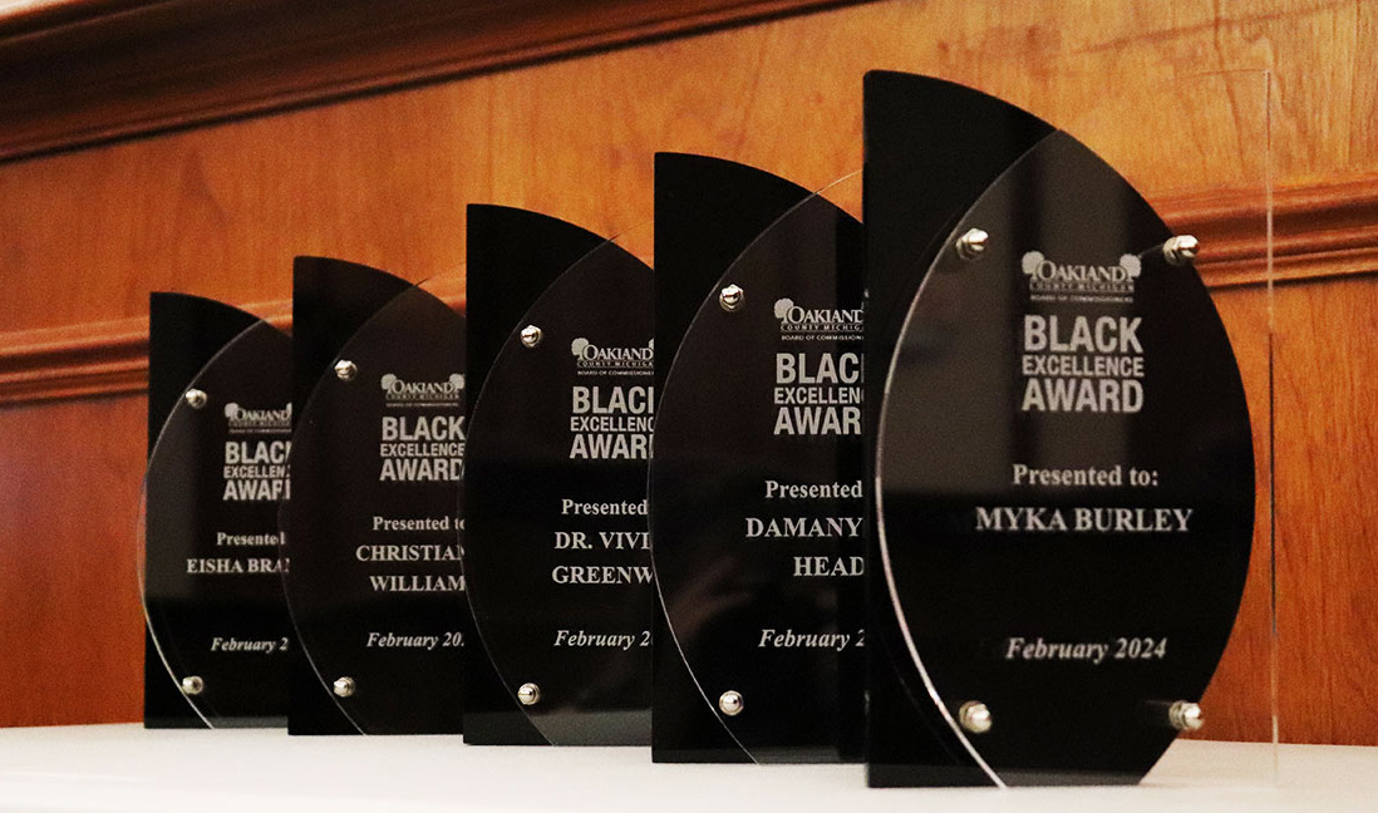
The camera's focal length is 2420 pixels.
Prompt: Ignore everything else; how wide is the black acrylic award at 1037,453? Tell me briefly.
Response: The black acrylic award at 1037,453 measures 11.4 cm across.

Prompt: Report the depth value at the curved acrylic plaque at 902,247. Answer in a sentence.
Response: The z-distance from the camera to the curved acrylic plaque at 902,247 is 74.6 cm.

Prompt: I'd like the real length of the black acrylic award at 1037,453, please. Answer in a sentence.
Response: From one end to the other, the black acrylic award at 1037,453 is roughly 20.9 cm.

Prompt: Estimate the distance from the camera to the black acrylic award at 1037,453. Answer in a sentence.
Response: The black acrylic award at 1037,453 is at a depth of 73.8 cm.

